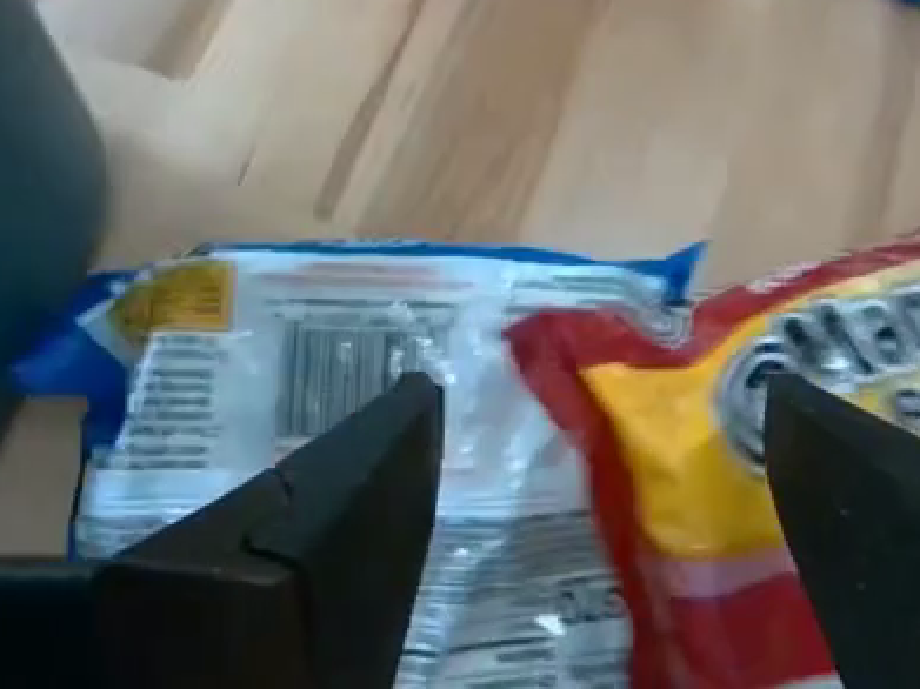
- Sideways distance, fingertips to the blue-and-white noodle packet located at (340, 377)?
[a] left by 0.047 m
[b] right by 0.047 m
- a
